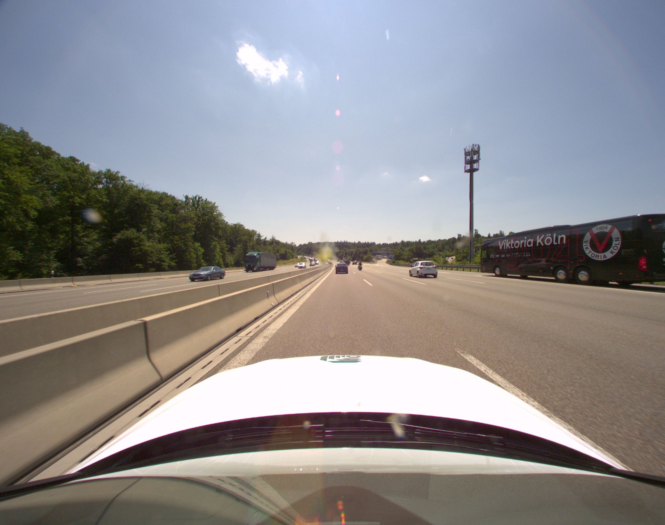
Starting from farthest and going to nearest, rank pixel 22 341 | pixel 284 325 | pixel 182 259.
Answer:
pixel 182 259, pixel 284 325, pixel 22 341

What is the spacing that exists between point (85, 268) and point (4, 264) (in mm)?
27381

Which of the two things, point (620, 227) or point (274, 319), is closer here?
point (274, 319)

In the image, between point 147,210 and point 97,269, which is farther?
point 147,210

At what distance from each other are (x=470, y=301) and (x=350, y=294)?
17.3 feet

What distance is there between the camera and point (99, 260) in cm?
4988

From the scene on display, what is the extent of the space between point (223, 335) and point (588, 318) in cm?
877

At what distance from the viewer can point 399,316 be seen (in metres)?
7.01

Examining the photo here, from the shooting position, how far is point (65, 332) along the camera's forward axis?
3843 mm

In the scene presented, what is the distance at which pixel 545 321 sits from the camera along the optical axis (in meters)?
6.13

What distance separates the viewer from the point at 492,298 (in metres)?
9.97

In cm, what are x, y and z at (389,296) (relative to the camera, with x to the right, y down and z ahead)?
(235, 159, 1128)

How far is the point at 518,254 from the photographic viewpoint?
1886 cm

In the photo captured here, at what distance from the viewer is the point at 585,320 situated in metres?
6.11

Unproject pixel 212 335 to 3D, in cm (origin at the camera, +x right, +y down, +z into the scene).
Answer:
(-234, 137, 464)

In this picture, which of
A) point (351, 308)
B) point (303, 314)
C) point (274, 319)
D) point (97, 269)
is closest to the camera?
point (274, 319)

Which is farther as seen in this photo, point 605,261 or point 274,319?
point 605,261

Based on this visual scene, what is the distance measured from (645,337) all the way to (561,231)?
1380 centimetres

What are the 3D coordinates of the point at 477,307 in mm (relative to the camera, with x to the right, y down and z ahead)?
(4649, 1507, 8218)

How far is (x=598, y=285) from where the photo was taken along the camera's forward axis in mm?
13141

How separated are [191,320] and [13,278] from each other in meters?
54.0

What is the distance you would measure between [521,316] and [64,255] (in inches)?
3376

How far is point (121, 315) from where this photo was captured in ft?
15.9
